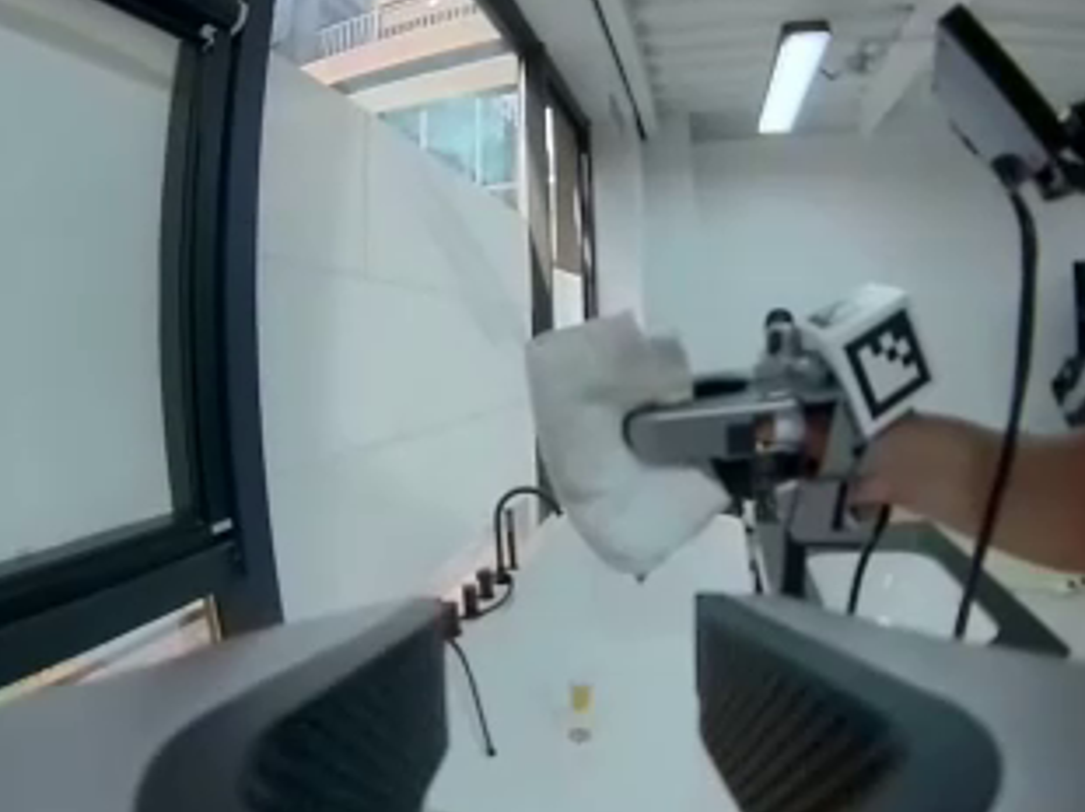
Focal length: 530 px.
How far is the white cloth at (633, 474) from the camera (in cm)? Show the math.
True span ≈ 14.8 cm
Opposite edges: (590, 324), (659, 563)
Span in pixels = √((659 - 590)² + (563 - 324)²) = 249 px
Depth = focal length · true span / span in pixels = 530 · 14.8 / 249 = 31.5 cm
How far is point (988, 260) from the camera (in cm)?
239.0
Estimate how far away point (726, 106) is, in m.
2.73
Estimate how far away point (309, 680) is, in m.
0.07
